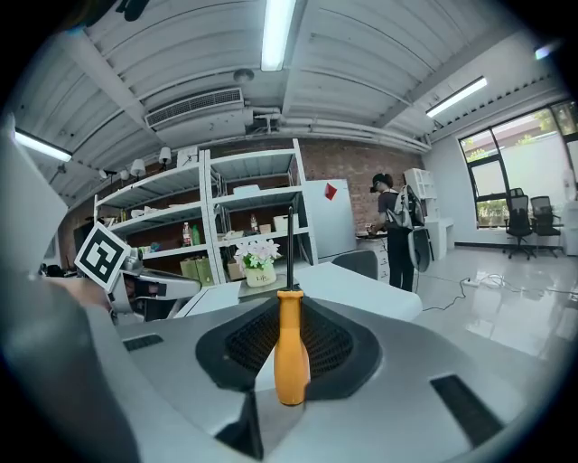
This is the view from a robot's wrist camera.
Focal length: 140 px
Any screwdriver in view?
Yes.
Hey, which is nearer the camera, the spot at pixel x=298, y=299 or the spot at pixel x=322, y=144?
Looks like the spot at pixel x=298, y=299.
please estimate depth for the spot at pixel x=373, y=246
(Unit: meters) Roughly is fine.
The camera is 1.6 m from the spot at pixel x=373, y=246.
